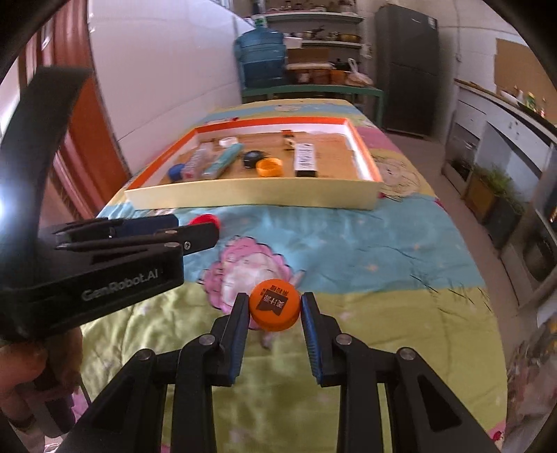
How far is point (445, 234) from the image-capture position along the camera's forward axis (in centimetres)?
16.6

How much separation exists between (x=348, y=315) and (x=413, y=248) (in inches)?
3.51

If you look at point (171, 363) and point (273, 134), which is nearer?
point (171, 363)

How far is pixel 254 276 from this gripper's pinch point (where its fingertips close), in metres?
0.04

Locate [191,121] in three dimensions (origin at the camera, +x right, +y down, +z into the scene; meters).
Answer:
(-0.268, -0.382, 0.555)

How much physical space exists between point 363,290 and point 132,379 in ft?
0.48

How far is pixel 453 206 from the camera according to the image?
95.0 cm

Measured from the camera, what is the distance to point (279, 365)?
0.367 feet

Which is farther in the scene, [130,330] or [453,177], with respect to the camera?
[453,177]

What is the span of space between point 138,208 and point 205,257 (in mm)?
151

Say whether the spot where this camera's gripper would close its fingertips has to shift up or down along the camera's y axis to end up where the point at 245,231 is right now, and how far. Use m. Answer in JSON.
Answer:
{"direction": "up", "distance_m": 0.046}

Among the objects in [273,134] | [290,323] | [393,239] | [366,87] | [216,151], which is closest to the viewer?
[290,323]

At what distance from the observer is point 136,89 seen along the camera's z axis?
0.30 metres

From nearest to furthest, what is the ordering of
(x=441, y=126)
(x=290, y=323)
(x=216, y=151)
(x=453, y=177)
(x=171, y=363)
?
(x=171, y=363)
(x=290, y=323)
(x=216, y=151)
(x=453, y=177)
(x=441, y=126)

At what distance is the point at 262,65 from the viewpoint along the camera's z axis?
2.950ft

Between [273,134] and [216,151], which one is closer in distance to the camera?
[216,151]

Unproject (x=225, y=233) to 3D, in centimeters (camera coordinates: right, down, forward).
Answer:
(-4.8, -0.9, 19.3)

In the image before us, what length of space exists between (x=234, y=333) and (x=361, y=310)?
0.09 m

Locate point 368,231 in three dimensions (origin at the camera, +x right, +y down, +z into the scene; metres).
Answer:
(0.081, -0.010, 0.178)

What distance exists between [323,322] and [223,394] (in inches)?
2.99

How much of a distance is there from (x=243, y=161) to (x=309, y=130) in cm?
16.3

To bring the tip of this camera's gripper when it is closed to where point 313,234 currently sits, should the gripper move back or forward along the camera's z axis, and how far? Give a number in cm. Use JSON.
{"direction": "forward", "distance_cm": 5.2}

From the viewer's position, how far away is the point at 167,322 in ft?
0.45

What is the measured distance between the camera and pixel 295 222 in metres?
0.19

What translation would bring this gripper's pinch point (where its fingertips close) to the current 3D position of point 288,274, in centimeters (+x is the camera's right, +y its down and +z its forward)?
(0.7, -1.4, 2.7)

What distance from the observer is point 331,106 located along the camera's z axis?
1.767 ft

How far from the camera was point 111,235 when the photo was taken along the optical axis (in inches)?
4.89
